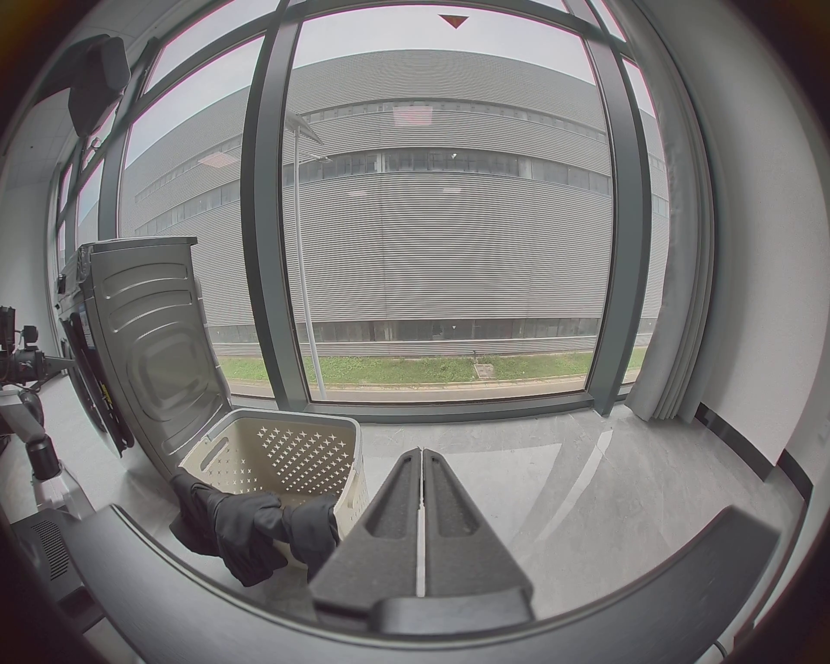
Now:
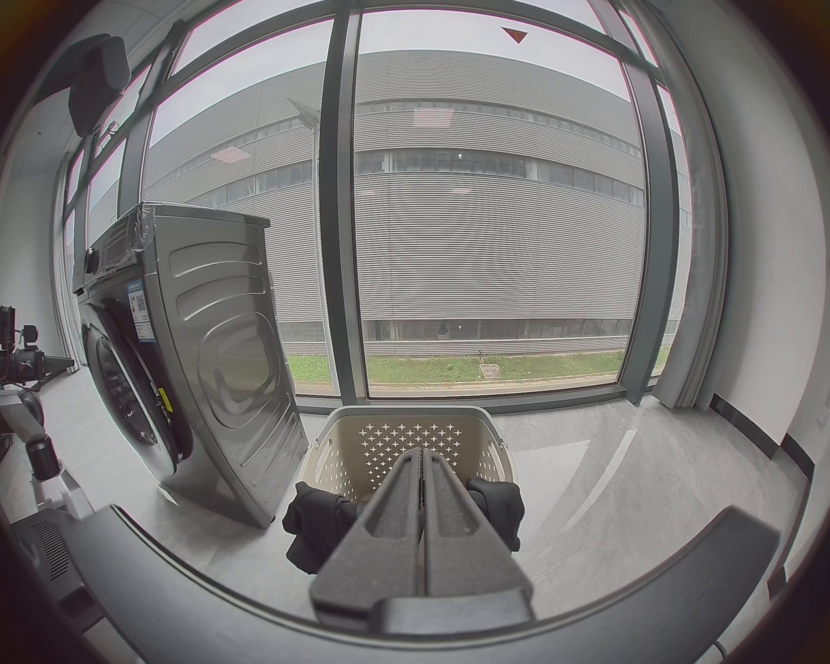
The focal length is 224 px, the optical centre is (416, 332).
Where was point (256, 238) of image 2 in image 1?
[183, 256]
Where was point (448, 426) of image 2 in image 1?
[330, 436]
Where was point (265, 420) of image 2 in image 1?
[196, 416]
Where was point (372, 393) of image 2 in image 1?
[315, 397]
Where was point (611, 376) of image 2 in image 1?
[582, 382]
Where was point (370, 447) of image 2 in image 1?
[270, 448]
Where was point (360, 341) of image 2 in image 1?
[296, 346]
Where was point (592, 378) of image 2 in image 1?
[554, 387]
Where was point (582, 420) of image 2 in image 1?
[534, 434]
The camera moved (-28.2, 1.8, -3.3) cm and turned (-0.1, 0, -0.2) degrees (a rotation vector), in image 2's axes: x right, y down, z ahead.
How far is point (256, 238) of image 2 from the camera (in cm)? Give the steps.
Same point in image 1: (183, 256)
Lens distortion: too large to triangulate
Depth ≈ 50.3 cm
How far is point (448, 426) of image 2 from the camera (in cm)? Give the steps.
Same point in image 1: (330, 436)
Lens distortion: too large to triangulate
Depth ≈ 52.2 cm
